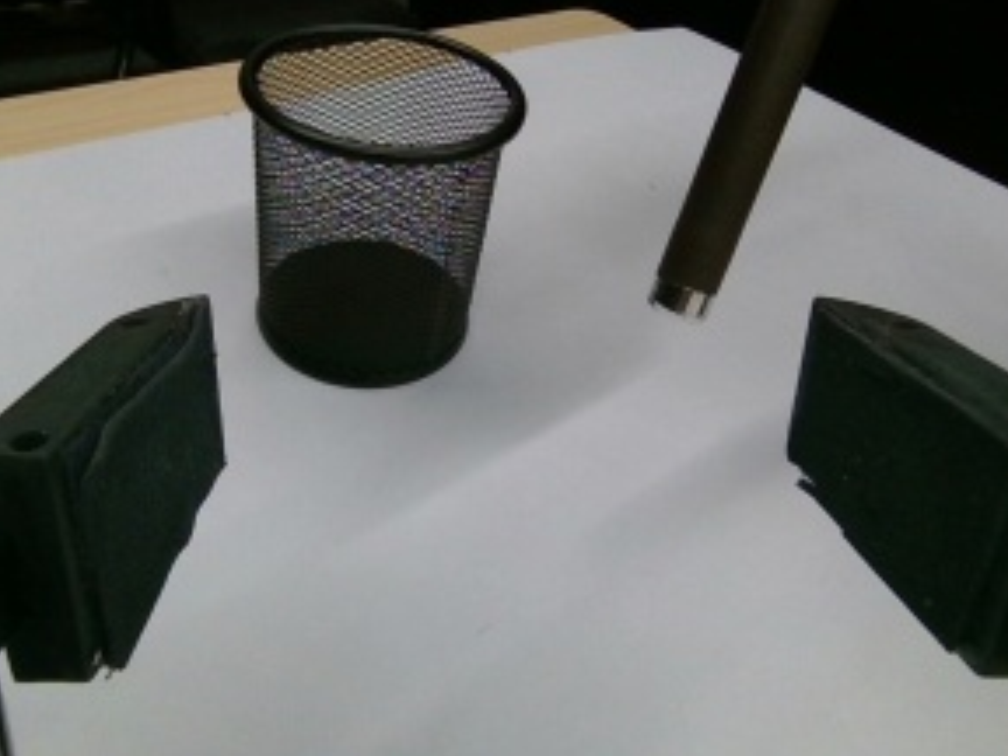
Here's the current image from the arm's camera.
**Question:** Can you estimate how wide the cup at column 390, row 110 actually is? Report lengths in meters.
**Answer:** 0.074

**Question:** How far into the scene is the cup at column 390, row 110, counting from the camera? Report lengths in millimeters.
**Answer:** 278

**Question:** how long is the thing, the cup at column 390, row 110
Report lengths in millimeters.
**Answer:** 125

